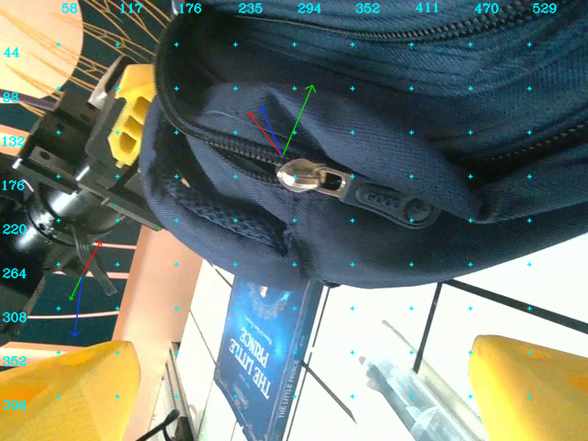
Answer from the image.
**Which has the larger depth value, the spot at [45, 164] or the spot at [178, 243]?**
spot at [178, 243]

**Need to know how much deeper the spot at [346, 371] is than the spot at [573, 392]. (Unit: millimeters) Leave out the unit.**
177

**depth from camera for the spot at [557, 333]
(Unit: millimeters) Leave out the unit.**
138

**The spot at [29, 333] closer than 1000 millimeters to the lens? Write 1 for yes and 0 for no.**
1

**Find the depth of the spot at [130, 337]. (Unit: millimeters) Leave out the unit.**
683

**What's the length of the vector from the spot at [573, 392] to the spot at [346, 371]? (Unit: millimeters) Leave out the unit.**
190

